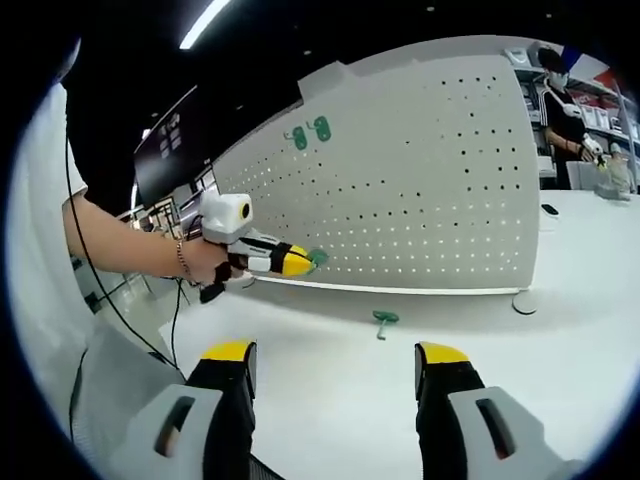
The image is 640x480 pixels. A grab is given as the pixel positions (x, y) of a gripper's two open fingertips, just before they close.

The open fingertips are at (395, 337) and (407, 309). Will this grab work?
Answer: No

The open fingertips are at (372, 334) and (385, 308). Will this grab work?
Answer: Yes

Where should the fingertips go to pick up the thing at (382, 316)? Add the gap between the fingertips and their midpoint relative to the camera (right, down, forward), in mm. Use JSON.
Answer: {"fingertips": [[385, 333], [391, 310]], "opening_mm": 54, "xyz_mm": [89, 119, 313]}

